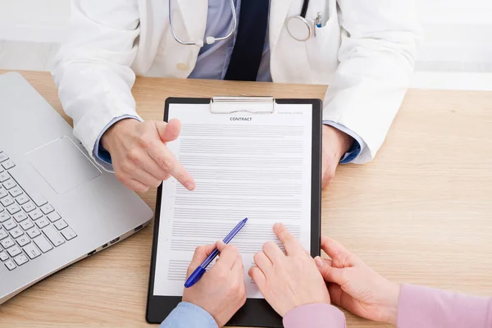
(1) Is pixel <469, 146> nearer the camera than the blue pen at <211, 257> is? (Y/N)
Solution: N.
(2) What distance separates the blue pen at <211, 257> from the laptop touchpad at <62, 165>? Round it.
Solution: 0.3 m.
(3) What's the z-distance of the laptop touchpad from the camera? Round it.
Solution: 1.3 m.
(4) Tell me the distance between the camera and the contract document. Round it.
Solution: 1.2 m.
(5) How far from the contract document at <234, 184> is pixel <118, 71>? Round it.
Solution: 0.3 m.
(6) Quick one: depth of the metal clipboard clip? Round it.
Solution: 1.2 m.
